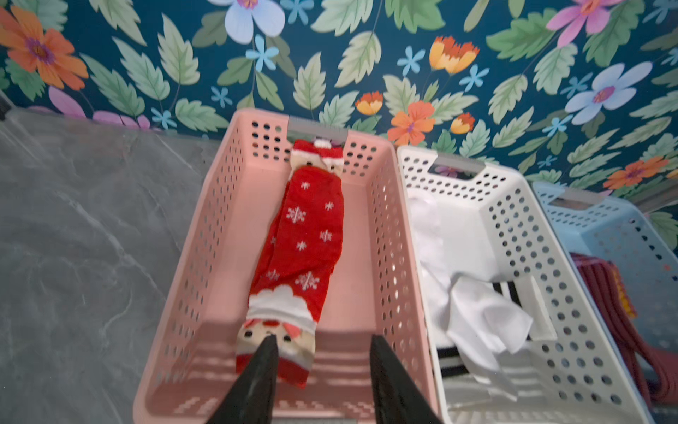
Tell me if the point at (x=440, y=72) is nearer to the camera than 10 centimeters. nope
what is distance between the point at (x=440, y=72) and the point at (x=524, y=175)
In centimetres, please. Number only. 31.6
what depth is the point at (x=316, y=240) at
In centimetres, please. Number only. 29.3
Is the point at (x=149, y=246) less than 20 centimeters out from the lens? nope
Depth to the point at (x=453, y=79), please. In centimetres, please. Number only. 32.4
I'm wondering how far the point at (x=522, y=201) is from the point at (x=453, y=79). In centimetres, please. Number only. 19.5
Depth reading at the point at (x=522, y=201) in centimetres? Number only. 34.8
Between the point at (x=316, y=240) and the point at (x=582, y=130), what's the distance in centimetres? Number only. 48.2
